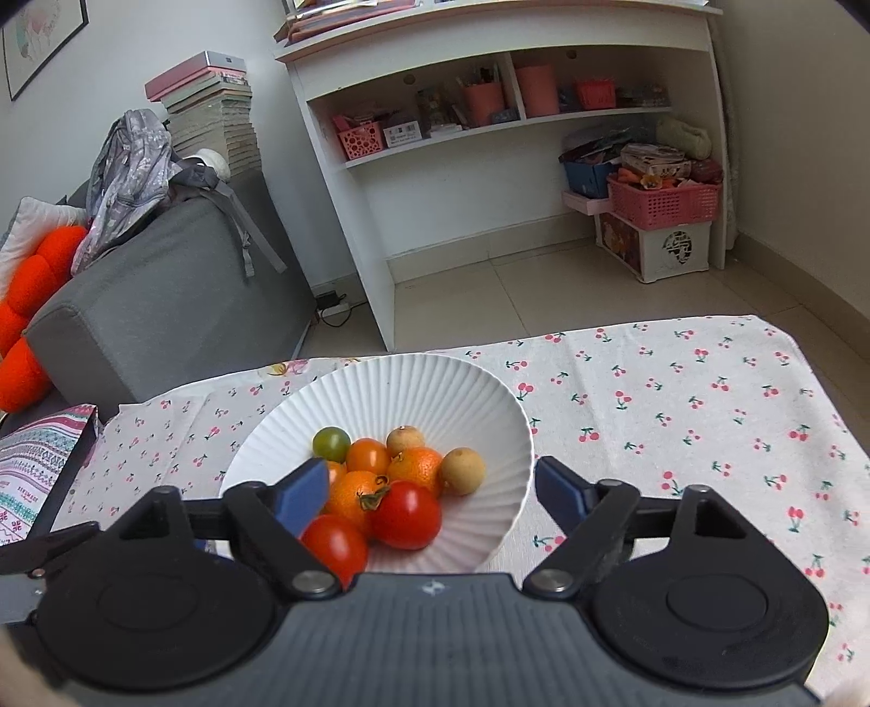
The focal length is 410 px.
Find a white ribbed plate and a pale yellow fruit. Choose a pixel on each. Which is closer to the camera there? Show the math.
White ribbed plate: at (454, 401), depth ≈ 27.5 cm
Pale yellow fruit: at (463, 467), depth ≈ 20.9 cm
Compare the depths: 20.9 < 27.5
Closer: pale yellow fruit
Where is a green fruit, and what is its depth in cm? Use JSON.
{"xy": [330, 442], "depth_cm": 26.7}
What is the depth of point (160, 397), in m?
0.433
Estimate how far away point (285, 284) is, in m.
1.017
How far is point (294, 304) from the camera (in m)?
1.070
